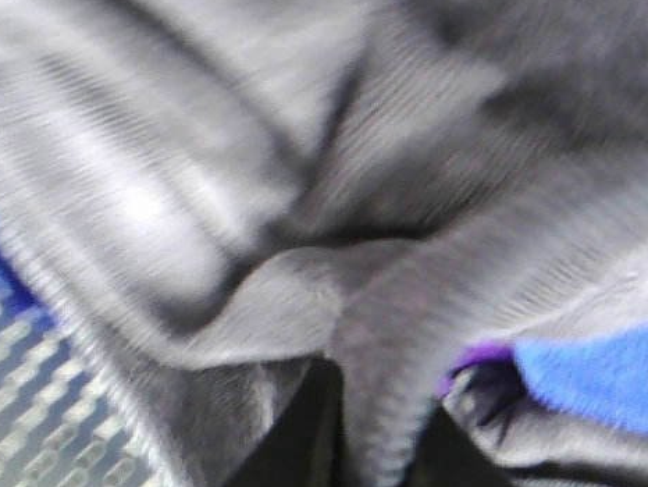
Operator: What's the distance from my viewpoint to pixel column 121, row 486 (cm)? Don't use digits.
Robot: Twenty-one centimetres
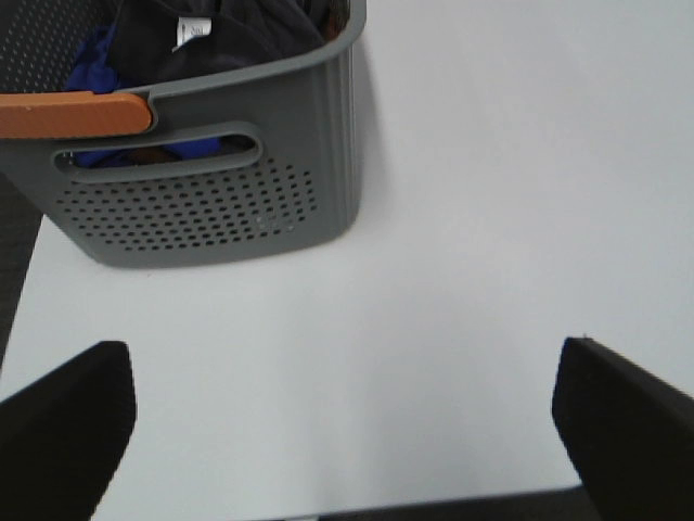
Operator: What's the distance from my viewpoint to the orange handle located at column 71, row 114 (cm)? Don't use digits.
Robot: Twenty-seven centimetres
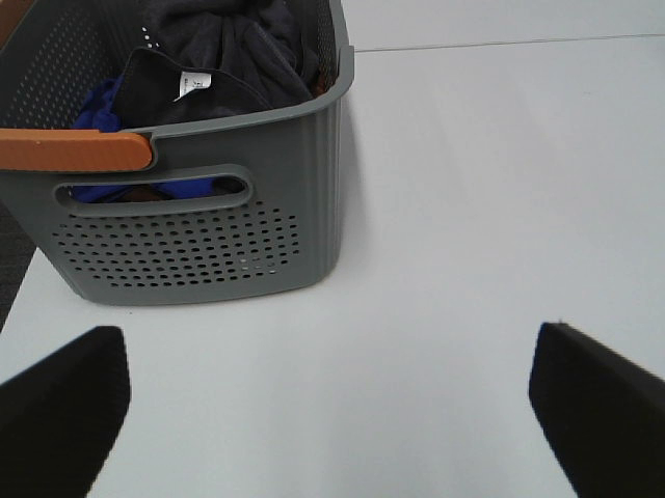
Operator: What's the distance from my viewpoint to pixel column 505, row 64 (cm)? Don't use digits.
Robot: Sixty-seven centimetres
